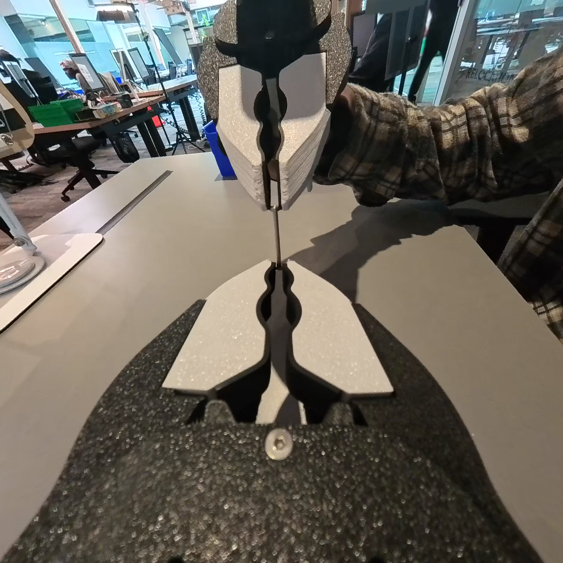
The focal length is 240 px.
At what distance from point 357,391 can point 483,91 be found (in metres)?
0.387

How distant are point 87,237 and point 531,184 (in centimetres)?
65.2

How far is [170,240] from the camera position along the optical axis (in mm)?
384

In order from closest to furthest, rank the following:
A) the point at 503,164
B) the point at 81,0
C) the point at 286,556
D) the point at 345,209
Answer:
the point at 286,556, the point at 503,164, the point at 345,209, the point at 81,0

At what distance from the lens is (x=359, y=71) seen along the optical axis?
1463 millimetres

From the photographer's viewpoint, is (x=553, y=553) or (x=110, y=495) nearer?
(x=110, y=495)

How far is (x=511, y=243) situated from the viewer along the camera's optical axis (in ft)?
1.561

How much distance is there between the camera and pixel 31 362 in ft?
0.798

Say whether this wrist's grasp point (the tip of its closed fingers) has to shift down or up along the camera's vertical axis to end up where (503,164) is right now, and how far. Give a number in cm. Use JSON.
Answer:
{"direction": "up", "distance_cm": 12.5}

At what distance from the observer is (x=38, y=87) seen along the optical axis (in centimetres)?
300.5

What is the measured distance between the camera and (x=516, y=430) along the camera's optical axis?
0.160 metres

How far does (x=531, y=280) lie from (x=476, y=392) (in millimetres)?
217

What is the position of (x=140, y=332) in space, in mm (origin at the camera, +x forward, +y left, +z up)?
(256, 152, -55)

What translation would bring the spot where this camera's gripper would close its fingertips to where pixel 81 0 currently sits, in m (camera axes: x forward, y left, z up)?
(4.616, 4.032, 5.654)

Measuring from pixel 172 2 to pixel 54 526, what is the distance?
753.0cm

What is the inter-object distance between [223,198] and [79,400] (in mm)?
388

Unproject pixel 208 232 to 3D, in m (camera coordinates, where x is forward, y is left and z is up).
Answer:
(0.388, 0.120, 0.081)

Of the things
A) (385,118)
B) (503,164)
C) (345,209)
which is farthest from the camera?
(345,209)

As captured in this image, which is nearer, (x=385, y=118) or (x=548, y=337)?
(x=548, y=337)

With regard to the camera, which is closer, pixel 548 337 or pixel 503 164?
pixel 548 337

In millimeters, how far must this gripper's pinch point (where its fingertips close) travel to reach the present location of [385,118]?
212

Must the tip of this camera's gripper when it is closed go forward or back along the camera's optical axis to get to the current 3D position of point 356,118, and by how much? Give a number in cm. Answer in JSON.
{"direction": "forward", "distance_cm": 8.7}

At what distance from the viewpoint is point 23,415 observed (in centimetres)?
20.4

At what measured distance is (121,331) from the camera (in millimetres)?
260

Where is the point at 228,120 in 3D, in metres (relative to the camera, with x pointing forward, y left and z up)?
(0.131, 0.029, 0.089)

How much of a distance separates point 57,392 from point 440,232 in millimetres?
468

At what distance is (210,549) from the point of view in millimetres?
37
